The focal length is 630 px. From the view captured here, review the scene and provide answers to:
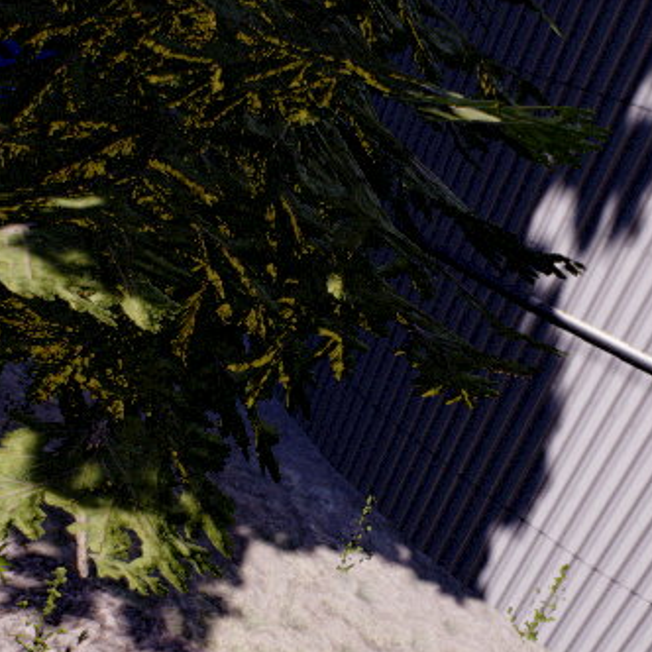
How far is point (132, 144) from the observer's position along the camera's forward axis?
5650 mm

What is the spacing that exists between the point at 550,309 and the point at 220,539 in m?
3.35

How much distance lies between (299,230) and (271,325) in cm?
129

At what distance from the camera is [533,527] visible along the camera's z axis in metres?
5.50

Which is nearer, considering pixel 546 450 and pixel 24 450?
pixel 24 450

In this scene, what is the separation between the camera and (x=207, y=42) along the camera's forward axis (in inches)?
173

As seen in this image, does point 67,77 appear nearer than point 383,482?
Yes

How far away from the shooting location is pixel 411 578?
19.1 ft

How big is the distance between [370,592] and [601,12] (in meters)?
5.28

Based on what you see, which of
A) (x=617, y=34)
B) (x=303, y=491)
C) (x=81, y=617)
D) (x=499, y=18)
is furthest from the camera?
(x=303, y=491)

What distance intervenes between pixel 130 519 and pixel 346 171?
3.32 metres

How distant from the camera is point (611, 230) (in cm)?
503

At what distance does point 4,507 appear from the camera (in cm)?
394

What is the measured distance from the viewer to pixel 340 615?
5093 millimetres

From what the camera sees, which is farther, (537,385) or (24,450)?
(537,385)

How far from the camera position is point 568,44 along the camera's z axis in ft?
17.6

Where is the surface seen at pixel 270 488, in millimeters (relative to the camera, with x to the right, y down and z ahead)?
(-556, 1717, 6509)

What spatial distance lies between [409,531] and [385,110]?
4.58 m

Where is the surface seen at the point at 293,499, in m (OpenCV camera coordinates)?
(-0.31, 1.83, 6.44)

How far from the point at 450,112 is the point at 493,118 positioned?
1.37 ft

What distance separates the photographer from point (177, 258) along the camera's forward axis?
530 cm

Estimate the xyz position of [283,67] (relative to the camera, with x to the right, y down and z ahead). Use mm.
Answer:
(-228, -1550, 4077)

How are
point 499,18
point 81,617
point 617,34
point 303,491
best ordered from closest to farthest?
point 81,617 → point 617,34 → point 499,18 → point 303,491
